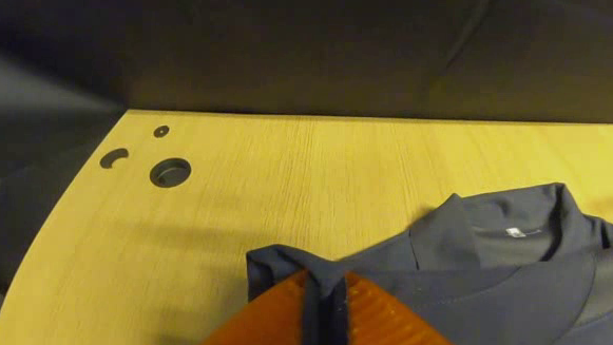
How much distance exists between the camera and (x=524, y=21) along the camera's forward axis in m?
0.269

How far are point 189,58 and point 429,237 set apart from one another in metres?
0.337

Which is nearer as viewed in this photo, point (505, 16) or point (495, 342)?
point (495, 342)

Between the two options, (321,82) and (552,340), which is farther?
(321,82)

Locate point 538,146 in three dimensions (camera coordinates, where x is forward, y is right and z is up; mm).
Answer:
(408, 337, 32)

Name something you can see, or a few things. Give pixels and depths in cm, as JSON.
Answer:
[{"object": "dark grey collared shirt", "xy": [497, 271], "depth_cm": 26.4}, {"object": "wooden table", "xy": [286, 181], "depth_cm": 38.0}]

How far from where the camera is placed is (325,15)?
29.1 centimetres

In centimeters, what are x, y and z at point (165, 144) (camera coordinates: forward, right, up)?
(42.7, -19.1, 3.8)

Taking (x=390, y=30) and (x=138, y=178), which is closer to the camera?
(x=390, y=30)

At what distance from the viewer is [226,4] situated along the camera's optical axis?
281 millimetres

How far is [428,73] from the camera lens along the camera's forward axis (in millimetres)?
354

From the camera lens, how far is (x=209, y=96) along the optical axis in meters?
0.418

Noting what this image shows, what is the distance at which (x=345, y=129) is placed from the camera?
0.442 metres

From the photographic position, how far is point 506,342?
0.210m

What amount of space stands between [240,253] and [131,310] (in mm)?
126

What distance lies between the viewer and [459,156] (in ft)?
1.310

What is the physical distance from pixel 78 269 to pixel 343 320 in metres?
0.310

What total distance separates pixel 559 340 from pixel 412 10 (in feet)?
1.253
